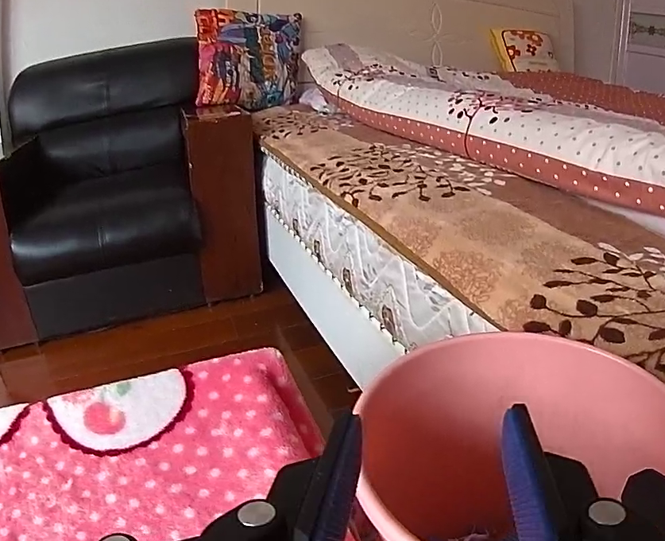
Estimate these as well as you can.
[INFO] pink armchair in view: No.
[INFO] the pink plastic bucket at pixel (589, 400) depth estimate: 13 inches.
[INFO] bed pixel: (589, 249)
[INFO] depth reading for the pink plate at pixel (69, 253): No pink plate in view.
[INFO] black armchair pixel: (104, 201)
